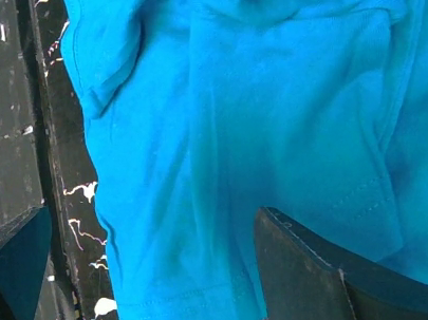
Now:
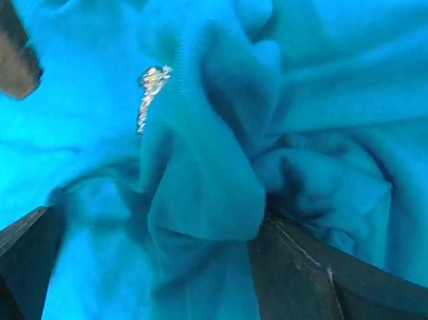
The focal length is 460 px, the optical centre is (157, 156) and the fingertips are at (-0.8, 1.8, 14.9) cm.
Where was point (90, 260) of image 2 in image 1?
[167, 65]
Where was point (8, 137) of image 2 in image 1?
out of view
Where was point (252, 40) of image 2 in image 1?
out of view
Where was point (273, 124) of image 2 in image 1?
out of view
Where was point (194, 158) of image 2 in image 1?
out of view
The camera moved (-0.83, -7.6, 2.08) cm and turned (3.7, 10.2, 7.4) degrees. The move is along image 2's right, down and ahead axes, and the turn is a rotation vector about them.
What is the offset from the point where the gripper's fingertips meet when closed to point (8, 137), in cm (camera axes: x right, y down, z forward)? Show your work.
Match in image 1: out of view, so can't triangulate
Depth by eye ≈ 21.4 cm
Right of the camera = (x − centre x) × depth / focal length = (8 − 157) × 21.4 / 460 = -6.9 cm
Down from the camera = (y − centre y) × depth / focal length = (137 − 156) × 21.4 / 460 = -0.9 cm
Offset = (right, down, depth) − fingertips = (-6.9, -0.9, 21.4) − (-0.8, 1.8, 14.9) = (-6.1, -2.7, 6.5) cm
Would closing now pinch that exact spot? no
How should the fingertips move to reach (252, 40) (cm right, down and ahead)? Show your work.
Match in image 1: out of view, so can't triangulate
Depth by eye ≈ 13.2 cm
Right of the camera = (x − centre x) × depth / focal length = (252 − 157) × 13.2 / 460 = 2.7 cm
Down from the camera = (y − centre y) × depth / focal length = (40 − 156) × 13.2 / 460 = -3.3 cm
Offset = (right, down, depth) − fingertips = (2.7, -3.3, 13.2) − (-0.8, 1.8, 14.9) = (3.5, -5.1, -1.7) cm
Would closing now pinch that exact spot? no
